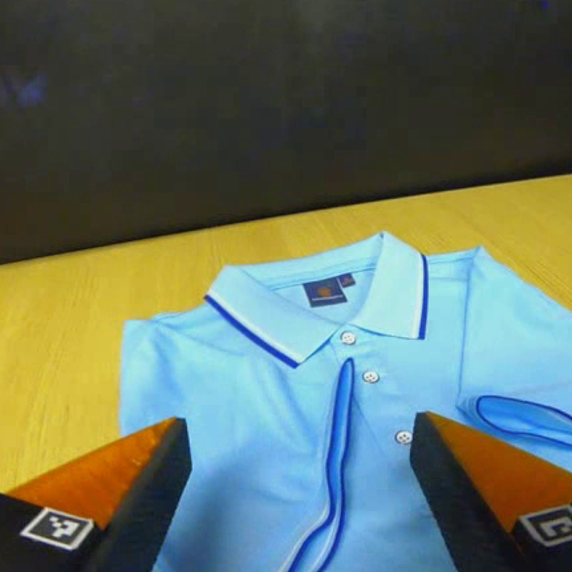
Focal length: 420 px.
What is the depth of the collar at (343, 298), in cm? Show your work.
True size ~ 14.1 cm
Edge pixels: (231, 323), (426, 280)
Apparent size = sqrt((426 - 231)**2 + (323 - 280)**2) = 200 px
Distance from the camera = focal length * true size / apparent size = 420 * 14.1 / 200 = 29.6 cm
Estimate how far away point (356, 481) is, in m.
0.17
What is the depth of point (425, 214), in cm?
41.0
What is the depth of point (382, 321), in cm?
26.5
